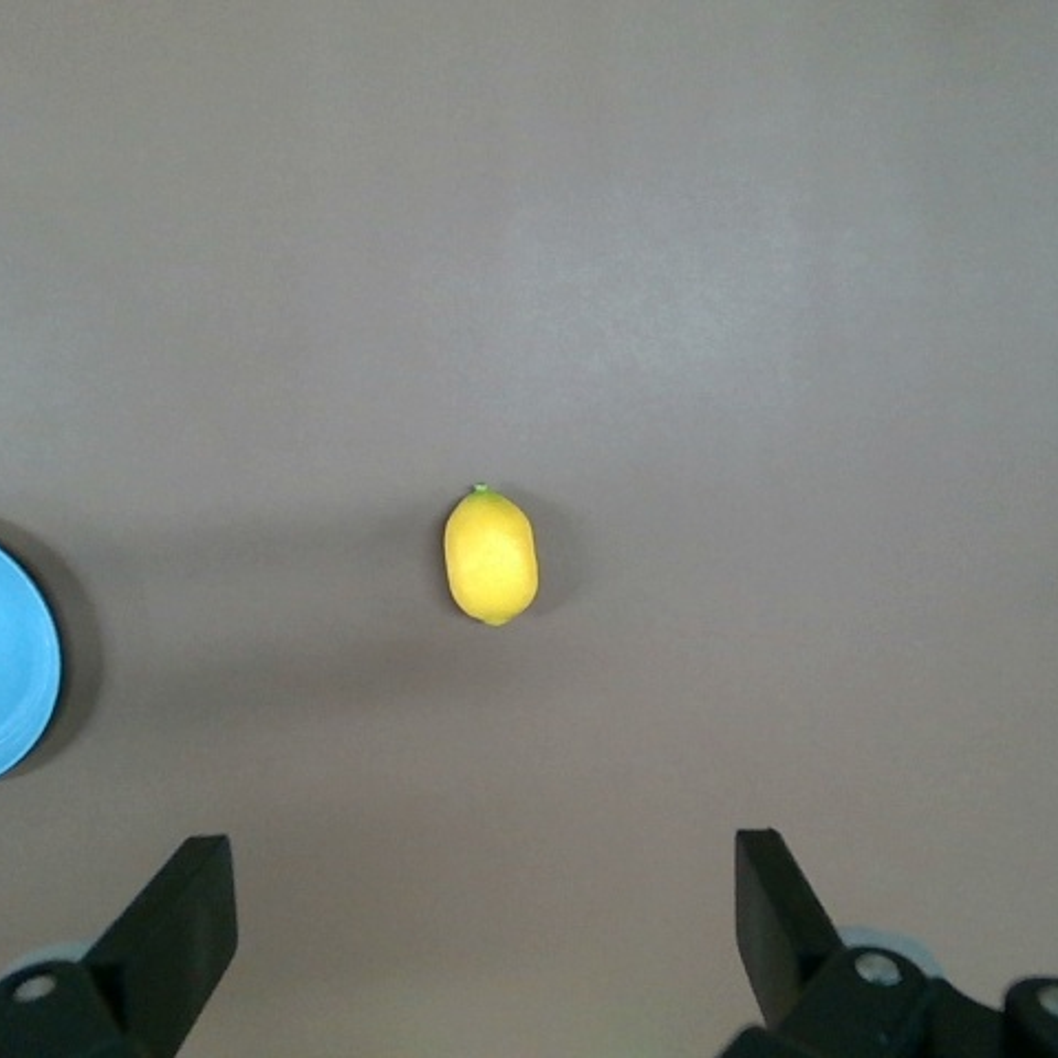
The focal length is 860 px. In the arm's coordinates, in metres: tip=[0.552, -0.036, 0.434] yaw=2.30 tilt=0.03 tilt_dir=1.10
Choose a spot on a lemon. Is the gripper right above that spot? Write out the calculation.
Lemon: pixel (490, 556)
Going straight down, the gripper lands at: (514, 544)
Error right in the picture ≈ -0.014 m
Error up in the picture ≈ -0.007 m
Picture right, in the arm's axes = (cos(yaw), sin(yaw)) = (cos(2.30), sin(2.30)) = (-0.666, 0.746)
Picture up, in the arm's axes = (-sin(yaw), cos(yaw)) = (-0.746, -0.666)
Move = error right × picture right + error up × picture up = -0.014 × (-0.666, 0.746) + (-0.007) × (-0.746, -0.666) = (0.015, -0.006) m
Goal = tip + move = (0.552, -0.036) + (0.015, -0.006) = (0.567, -0.042) m
Length of the move = √(0.015² + (-0.006)²) = 0.016 m
Lined up (within 0.02 m)? 0.016 < 0.02, so yes
